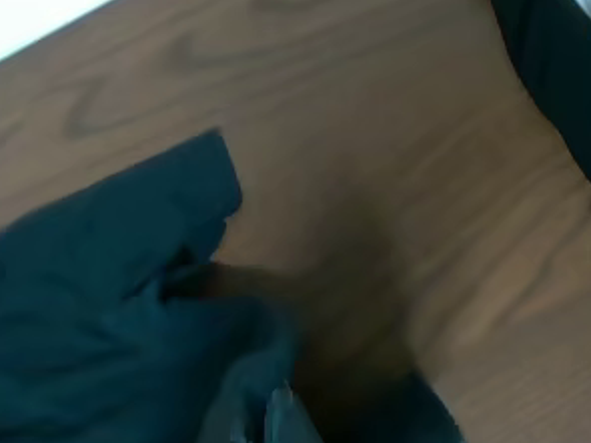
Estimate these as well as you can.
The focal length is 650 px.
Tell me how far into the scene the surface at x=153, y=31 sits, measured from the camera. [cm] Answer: About 48.6cm.
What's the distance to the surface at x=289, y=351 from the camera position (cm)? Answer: About 39.2cm.
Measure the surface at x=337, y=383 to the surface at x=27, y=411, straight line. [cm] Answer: About 19.4cm.
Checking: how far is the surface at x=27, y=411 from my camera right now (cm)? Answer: About 39.9cm.
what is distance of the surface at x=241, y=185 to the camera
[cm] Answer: About 43.3cm.
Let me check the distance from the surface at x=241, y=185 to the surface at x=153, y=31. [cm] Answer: About 15.0cm.
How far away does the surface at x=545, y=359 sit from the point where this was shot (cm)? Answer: About 36.6cm.
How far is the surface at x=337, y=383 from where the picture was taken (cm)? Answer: About 38.4cm.
